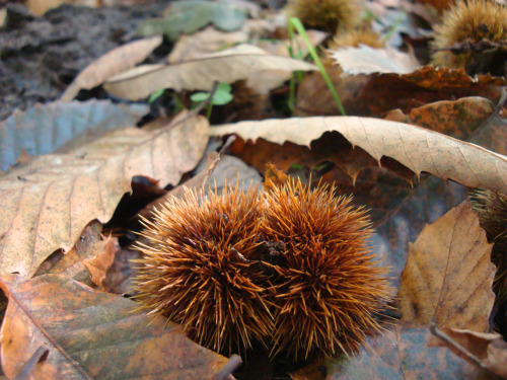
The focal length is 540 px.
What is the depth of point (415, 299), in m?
0.181
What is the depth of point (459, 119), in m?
0.207
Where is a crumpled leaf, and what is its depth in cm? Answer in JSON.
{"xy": [200, 71], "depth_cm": 27.6}
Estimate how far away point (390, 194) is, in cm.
21.2
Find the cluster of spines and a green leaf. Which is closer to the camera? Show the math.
Cluster of spines: pixel (265, 271), depth ≈ 17.5 cm
Green leaf: pixel (217, 96), depth ≈ 26.6 cm
Depths: 17.5 < 26.6
Closer to the camera: cluster of spines
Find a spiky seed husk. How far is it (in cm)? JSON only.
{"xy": [320, 271], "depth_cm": 17.0}
